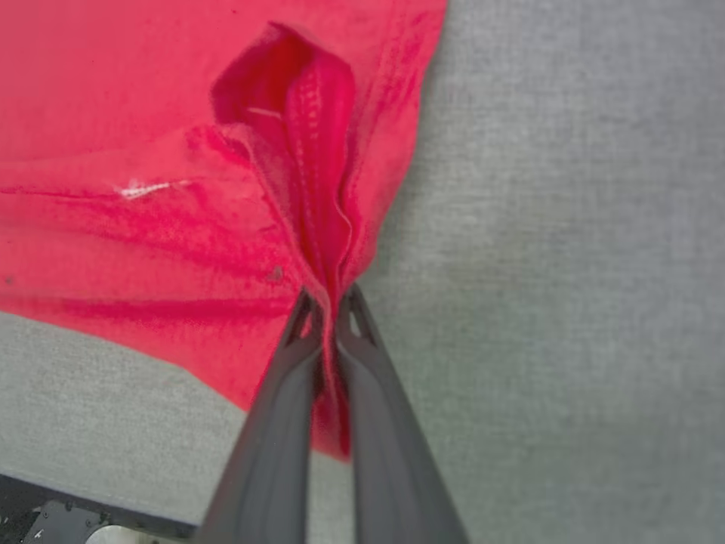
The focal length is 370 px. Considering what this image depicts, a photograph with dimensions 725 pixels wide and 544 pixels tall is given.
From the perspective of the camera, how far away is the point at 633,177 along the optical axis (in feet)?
0.416

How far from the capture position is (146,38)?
0.444ft

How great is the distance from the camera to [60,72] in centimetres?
13.9

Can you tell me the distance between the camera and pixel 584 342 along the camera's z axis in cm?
12.8

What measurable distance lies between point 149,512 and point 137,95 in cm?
17.1

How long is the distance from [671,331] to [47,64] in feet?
0.850

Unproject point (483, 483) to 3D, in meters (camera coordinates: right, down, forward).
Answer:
(0.042, 0.073, 0.131)

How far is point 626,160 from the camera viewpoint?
0.417ft

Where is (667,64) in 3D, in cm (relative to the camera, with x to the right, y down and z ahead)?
(10.3, -7.0, 12.8)

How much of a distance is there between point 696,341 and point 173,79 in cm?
20.7

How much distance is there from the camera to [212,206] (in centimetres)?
13.0

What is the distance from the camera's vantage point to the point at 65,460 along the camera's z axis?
0.146 m

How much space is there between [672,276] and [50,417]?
9.70 inches

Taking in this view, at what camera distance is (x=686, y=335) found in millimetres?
126

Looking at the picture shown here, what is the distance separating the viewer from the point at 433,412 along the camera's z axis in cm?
13.1

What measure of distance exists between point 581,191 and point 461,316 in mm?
57

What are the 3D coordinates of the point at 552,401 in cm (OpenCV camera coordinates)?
(6.3, 4.3, 12.9)

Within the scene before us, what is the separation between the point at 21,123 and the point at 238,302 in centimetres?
12.8
